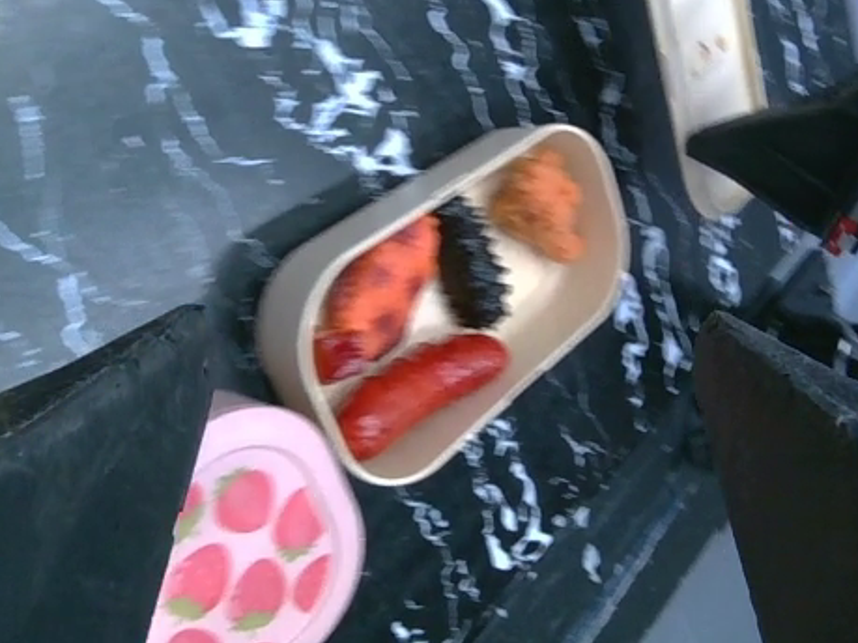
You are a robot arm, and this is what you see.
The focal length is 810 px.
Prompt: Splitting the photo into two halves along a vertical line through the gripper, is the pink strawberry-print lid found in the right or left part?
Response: Left.

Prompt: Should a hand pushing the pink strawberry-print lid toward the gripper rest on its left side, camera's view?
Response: Yes.

